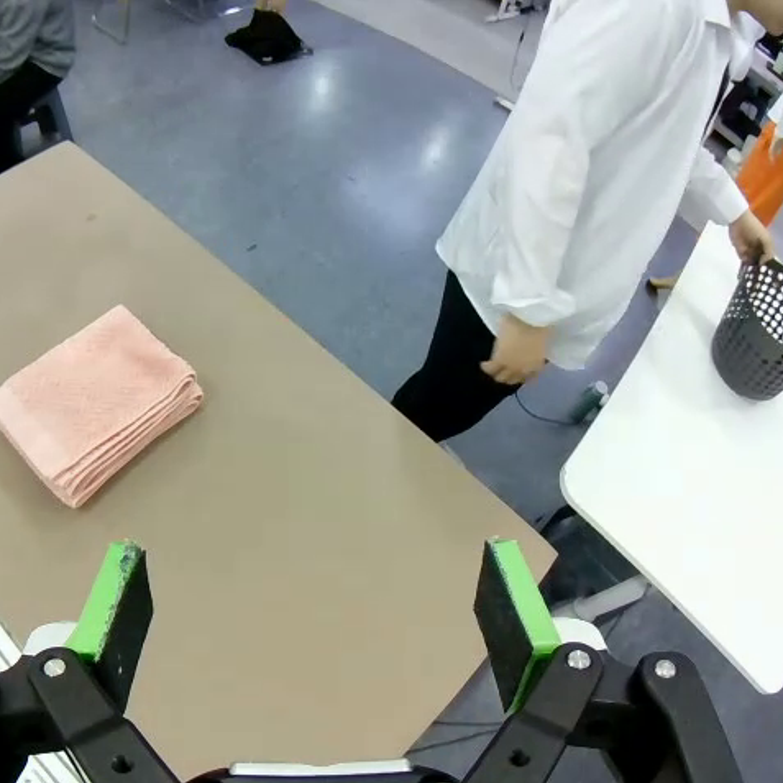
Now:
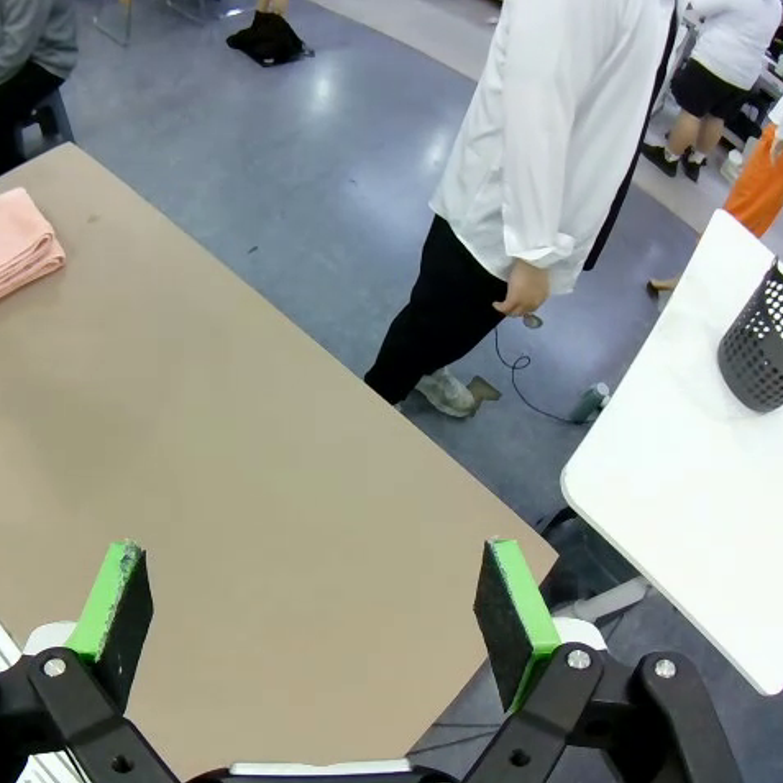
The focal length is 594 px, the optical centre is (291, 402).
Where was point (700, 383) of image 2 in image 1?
[699, 382]
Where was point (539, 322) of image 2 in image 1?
hidden
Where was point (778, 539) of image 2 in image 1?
[778, 538]
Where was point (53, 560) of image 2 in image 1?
[52, 559]
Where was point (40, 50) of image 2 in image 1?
[37, 50]
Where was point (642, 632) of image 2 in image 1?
[641, 631]
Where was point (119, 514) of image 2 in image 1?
[118, 513]
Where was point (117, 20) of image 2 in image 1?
[115, 18]
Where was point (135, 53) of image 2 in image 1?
[134, 51]
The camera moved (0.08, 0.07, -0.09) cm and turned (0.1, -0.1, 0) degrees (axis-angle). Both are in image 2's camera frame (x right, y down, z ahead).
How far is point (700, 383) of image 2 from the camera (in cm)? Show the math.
Same point in image 1: (699, 382)
Lens distortion: too large to triangulate
Depth by eye ≈ 97.0 cm
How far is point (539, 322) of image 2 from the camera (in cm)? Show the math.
Same point in image 1: hidden, so can't triangulate
Depth by eye ≈ 216.4 cm
